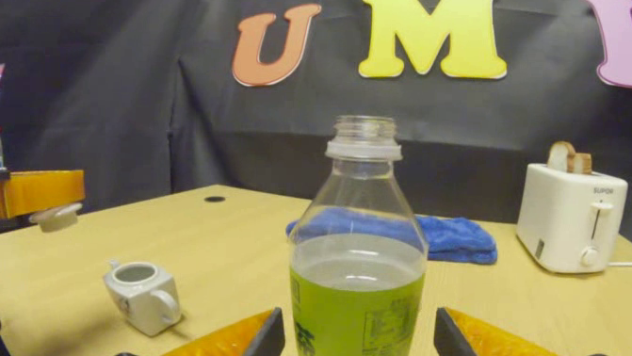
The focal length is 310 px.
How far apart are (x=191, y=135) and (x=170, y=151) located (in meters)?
0.135

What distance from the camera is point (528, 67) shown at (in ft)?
1.595

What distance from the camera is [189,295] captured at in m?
0.306

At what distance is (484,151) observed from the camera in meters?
0.559

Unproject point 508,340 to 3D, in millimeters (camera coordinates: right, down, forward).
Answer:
(76, 77, 88)

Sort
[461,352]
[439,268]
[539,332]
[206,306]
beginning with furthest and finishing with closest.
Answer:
[439,268] → [206,306] → [539,332] → [461,352]

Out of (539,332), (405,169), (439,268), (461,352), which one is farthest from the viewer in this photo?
(405,169)

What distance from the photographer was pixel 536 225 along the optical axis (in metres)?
0.386

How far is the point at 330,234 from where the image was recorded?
0.370 feet

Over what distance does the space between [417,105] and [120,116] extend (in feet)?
3.284

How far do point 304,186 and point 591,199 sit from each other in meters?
0.675

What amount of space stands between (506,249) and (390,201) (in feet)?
1.500

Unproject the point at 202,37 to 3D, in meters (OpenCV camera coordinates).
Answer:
(-0.494, -0.654, 1.068)

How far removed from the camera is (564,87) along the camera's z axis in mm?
441

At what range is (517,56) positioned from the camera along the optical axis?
0.499 m

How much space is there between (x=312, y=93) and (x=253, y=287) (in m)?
0.608

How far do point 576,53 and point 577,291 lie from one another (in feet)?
1.816

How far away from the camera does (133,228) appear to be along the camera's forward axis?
1.754 feet

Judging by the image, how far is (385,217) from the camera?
0.113 m

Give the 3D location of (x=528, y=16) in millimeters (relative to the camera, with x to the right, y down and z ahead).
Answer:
(464, -434, 466)

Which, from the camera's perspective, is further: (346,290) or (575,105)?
(575,105)

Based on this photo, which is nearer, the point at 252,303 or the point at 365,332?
the point at 365,332

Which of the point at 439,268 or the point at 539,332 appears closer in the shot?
the point at 539,332
